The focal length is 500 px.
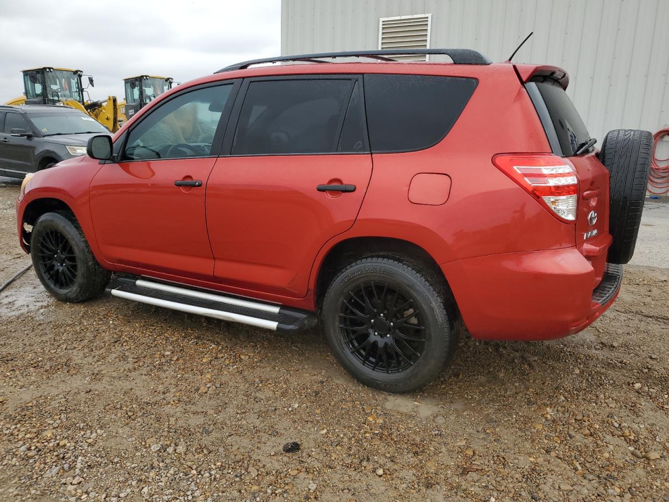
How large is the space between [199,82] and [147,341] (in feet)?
5.93

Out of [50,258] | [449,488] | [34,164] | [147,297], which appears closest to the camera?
[449,488]

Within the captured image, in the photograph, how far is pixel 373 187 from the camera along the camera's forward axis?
8.43ft

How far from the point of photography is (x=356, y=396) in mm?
2791

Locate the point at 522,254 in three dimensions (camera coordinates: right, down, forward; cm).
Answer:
(86, 2, 230)

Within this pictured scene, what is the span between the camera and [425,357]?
262 centimetres

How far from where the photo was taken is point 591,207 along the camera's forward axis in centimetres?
248

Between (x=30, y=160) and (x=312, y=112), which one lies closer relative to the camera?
(x=312, y=112)

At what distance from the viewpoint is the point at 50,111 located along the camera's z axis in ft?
35.1

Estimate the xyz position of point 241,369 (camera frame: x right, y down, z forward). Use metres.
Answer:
(-0.58, 0.73, 3.10)

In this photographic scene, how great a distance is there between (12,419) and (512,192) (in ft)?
8.85

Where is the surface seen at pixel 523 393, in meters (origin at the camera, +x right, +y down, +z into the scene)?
(1.07, 0.80, 2.83)

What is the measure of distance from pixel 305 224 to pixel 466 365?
1.37 meters

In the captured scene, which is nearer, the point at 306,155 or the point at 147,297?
the point at 306,155

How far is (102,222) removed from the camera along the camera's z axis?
3678 mm

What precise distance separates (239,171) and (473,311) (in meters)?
1.58

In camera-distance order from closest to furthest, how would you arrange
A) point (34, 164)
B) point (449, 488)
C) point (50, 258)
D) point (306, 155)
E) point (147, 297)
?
point (449, 488) < point (306, 155) < point (147, 297) < point (50, 258) < point (34, 164)

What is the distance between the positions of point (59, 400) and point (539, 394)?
2.65 metres

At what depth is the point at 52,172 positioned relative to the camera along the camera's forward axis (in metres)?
3.99

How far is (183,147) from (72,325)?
160 centimetres

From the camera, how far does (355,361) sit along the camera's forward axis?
285cm

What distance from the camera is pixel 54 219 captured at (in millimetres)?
3963

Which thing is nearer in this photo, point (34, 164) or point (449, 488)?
point (449, 488)
